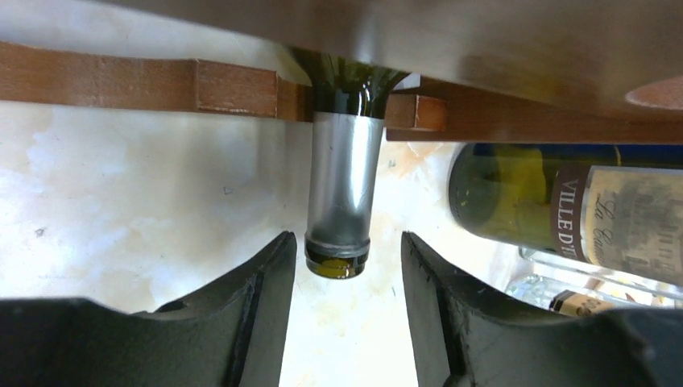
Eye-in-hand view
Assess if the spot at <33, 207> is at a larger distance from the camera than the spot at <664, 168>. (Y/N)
N
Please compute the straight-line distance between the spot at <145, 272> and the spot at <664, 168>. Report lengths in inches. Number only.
9.1
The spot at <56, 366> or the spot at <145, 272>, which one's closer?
spot at <56, 366>
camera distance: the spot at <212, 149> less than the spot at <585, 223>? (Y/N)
Y
